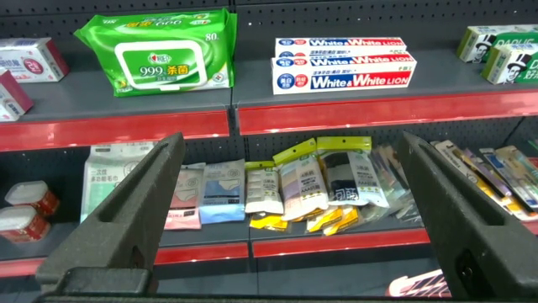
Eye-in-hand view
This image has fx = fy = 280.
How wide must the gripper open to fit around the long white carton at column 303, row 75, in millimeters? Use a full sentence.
The physical width of the long white carton at column 303, row 75 comes out to 45 mm.
